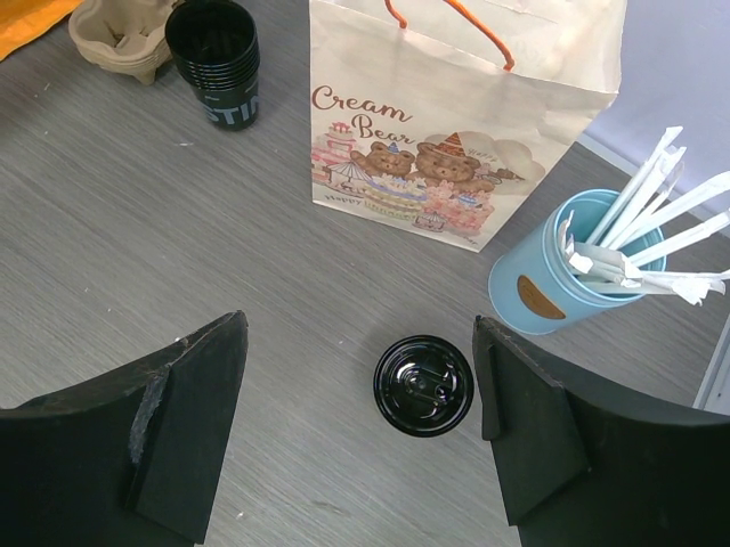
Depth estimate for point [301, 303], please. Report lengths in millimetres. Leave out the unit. 499
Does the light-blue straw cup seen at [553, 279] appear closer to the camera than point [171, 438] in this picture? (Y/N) N
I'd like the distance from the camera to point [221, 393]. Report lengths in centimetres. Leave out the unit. 12.4
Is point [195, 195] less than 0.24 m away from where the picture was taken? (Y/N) N
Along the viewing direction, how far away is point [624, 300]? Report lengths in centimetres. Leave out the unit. 37.1
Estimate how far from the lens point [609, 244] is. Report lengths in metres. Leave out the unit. 0.427
